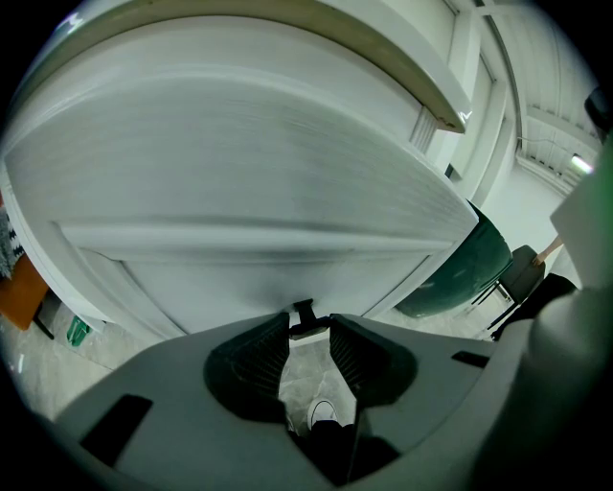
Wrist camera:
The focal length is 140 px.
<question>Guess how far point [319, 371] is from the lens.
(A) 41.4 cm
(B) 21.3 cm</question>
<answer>(A)</answer>
